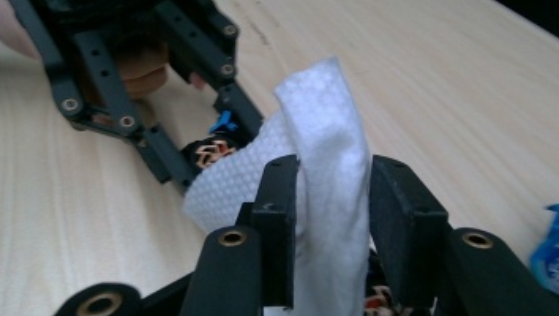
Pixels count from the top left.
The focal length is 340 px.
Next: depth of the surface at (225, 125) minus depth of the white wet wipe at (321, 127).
6.2 cm
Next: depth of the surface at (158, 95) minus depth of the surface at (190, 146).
11.2 cm
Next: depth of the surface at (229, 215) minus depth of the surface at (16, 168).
-9.8 cm
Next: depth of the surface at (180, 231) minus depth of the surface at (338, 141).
10.0 cm
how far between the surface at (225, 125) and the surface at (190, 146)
1.8 cm
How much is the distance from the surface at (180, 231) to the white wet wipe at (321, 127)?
12.9 cm
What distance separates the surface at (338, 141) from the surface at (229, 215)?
4.8 cm
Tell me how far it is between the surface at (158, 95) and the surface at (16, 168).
10.1 cm
